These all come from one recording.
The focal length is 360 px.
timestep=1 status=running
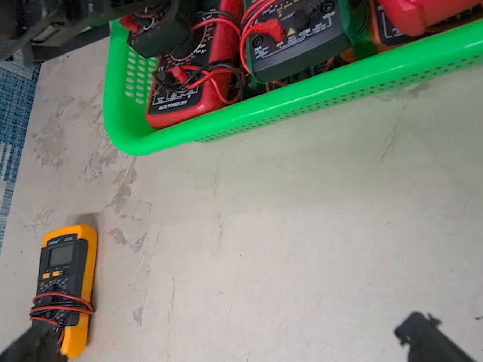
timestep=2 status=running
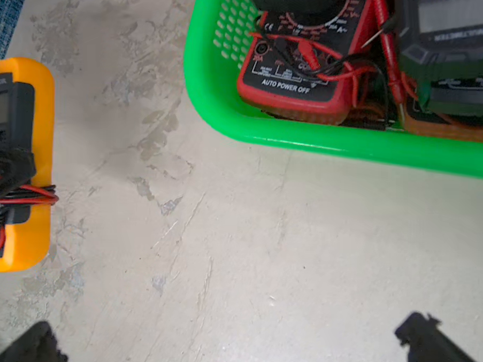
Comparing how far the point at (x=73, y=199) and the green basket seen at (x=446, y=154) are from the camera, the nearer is the green basket seen at (x=446, y=154).
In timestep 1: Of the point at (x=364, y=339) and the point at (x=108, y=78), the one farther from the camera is the point at (x=108, y=78).
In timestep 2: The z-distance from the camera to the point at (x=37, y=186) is twenty-five centimetres.
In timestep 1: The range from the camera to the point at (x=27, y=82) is seventy-five centimetres.
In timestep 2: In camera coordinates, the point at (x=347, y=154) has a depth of twenty-two centimetres.
